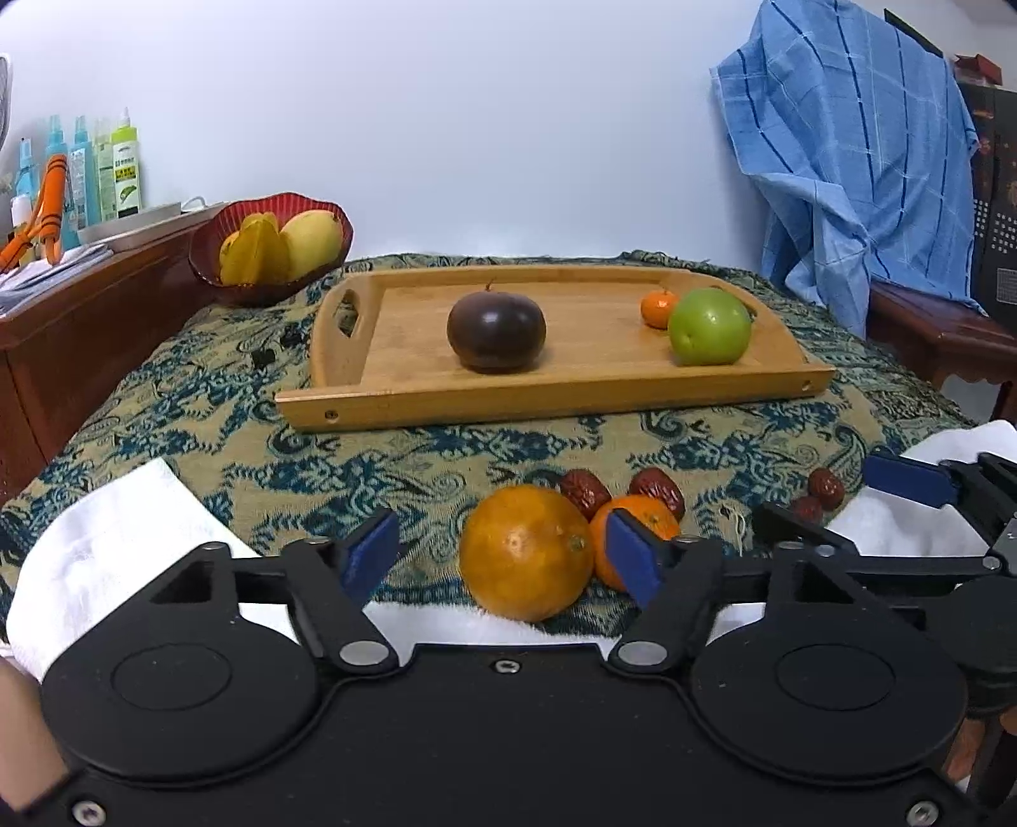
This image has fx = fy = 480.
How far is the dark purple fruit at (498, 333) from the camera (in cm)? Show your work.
Physical span ≈ 6.4 cm
Endpoints: (446, 324), (544, 342)
Span in the image = √((544 - 446)² + (342 - 324)²) = 100 px
Depth = focal length × physical span / span in the image = 480 × 6.4 / 100 = 30.7 cm
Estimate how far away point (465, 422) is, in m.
0.28
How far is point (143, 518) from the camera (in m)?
0.18
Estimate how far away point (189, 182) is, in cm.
64.3
